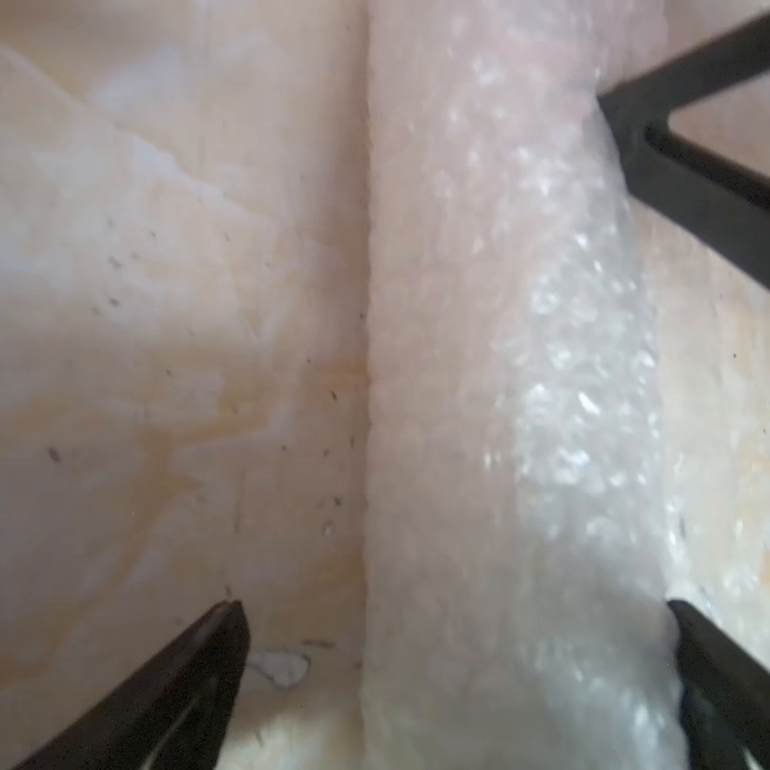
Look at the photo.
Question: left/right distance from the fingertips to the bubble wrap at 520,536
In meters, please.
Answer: right: 0.015

